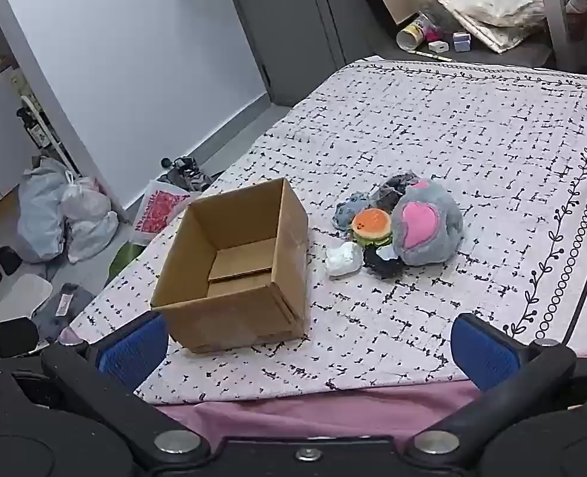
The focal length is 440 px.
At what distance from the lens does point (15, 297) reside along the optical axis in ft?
5.10

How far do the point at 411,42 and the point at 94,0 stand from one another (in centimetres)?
110.1

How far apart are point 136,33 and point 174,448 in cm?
171.2

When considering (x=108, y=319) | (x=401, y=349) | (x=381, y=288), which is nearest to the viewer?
(x=401, y=349)

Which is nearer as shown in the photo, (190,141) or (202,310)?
(202,310)

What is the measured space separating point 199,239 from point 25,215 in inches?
52.21

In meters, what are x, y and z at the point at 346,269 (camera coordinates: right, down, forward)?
(0.063, 0.037, 0.525)

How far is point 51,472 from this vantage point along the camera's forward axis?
46mm

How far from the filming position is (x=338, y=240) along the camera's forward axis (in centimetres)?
59.7

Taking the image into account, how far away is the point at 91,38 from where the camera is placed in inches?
52.51

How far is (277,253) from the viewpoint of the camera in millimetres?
467

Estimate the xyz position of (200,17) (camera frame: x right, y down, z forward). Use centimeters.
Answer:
(-39.3, -90.8, 163.9)

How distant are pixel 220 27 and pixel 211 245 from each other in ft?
4.70

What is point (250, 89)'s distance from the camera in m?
1.95

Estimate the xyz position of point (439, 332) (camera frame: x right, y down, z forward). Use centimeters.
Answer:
(14.7, 9.7, 42.6)

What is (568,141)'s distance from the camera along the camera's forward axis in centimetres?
54.9

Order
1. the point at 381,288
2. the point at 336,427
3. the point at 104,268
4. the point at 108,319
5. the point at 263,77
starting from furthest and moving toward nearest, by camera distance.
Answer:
the point at 263,77 → the point at 104,268 → the point at 108,319 → the point at 381,288 → the point at 336,427

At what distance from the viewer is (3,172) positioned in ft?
7.13

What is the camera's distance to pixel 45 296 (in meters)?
1.49

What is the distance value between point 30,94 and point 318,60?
3.951 ft

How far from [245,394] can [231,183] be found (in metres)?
0.43

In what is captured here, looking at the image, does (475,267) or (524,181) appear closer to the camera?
(475,267)

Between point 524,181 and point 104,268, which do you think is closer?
point 524,181
